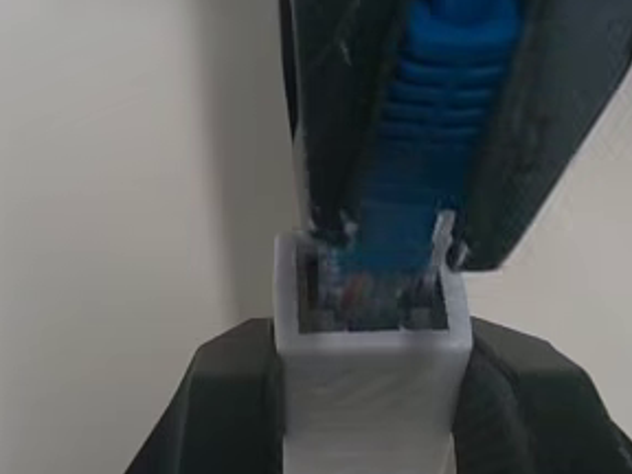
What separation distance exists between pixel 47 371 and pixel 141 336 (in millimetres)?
14

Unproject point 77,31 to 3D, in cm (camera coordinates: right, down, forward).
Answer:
(-4.1, -3.5, 14.9)

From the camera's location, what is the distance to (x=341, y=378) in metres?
0.088

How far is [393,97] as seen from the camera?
6.6 centimetres

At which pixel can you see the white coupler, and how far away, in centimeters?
(365, 407), 9.1 centimeters

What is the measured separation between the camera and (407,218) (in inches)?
3.00

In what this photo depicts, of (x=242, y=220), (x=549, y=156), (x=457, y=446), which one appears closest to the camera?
(x=549, y=156)

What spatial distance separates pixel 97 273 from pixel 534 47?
0.083 m

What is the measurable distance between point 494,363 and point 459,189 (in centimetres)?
1.9

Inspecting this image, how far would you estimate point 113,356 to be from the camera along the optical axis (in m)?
0.122

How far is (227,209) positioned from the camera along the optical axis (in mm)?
133

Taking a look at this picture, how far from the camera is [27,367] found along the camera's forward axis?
0.399ft

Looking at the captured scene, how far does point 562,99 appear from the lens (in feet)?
0.211

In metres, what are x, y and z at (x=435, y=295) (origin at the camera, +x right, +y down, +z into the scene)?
(0.012, 0.006, 0.089)

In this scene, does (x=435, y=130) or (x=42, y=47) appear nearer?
(x=435, y=130)

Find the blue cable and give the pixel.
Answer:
[439, 132]

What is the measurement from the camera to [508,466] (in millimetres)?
73

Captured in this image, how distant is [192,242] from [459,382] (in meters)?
0.055

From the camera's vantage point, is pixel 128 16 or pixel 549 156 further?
pixel 128 16
